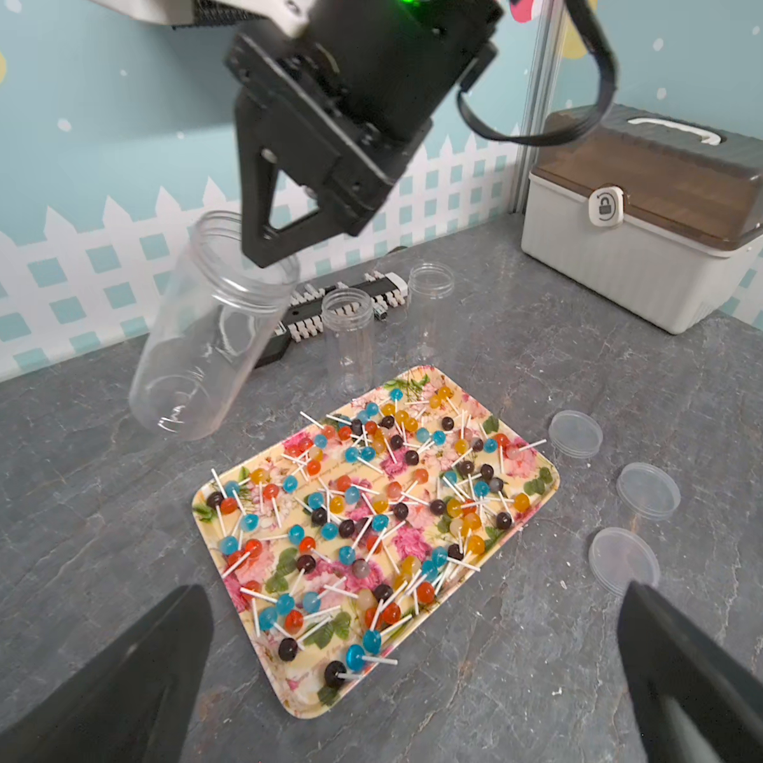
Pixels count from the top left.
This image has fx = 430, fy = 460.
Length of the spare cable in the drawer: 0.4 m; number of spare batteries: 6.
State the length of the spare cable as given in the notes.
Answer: 0.4 m
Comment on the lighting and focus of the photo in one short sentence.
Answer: The scene is evenly lit and mostly in focus, though the dark gripper fingers at the bottom corners are blurred.
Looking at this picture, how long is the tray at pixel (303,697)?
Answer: Roughly 29.7 centimeters.
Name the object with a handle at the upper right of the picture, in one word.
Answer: Box
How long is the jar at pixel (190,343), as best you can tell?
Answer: I make the jar at pixel (190,343) about 10.4 centimeters.
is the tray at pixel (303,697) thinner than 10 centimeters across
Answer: No.
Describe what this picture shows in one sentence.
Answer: A black robotic gripper holds a clear, empty jar near a floral tray scattered with colourful lollipops on a grey surface, with small clear containers, lids and a storage box around it.
